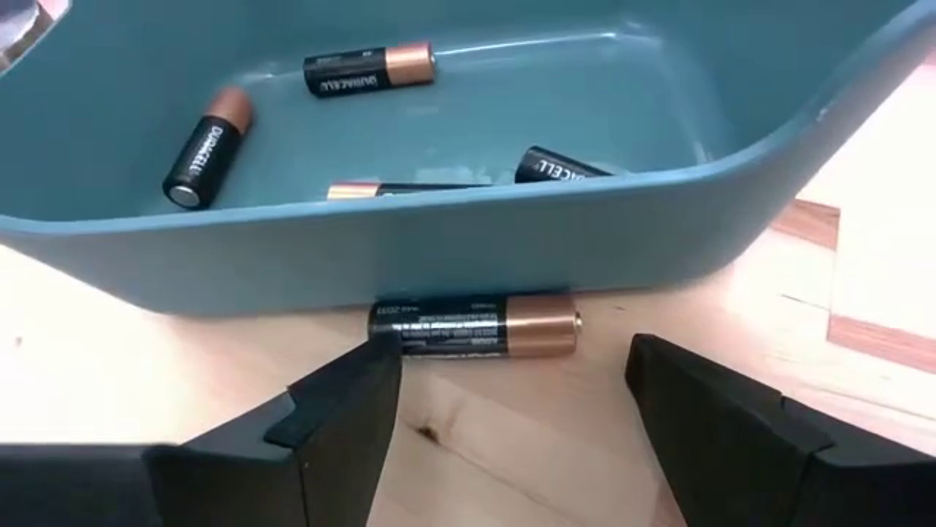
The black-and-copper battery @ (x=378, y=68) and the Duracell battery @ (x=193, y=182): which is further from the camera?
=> The black-and-copper battery sits farther back.
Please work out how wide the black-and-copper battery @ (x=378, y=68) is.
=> That'd be about 0.5 inches.
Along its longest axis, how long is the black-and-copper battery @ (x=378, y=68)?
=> 1.9 inches.
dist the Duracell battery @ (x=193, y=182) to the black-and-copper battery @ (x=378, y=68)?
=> It's about 2.9 inches.
